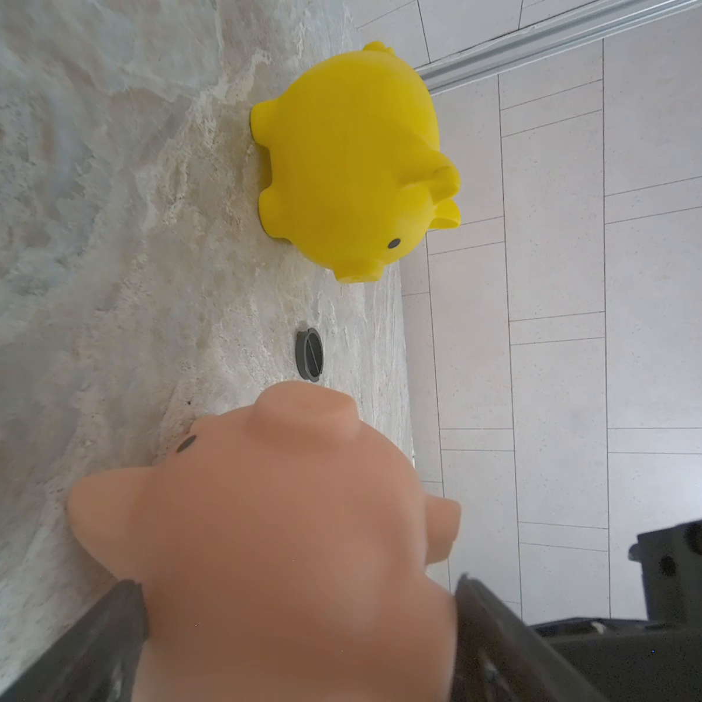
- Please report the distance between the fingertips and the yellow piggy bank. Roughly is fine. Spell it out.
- Nineteen centimetres.
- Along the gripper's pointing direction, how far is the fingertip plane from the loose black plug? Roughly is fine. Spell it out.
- Twenty centimetres.
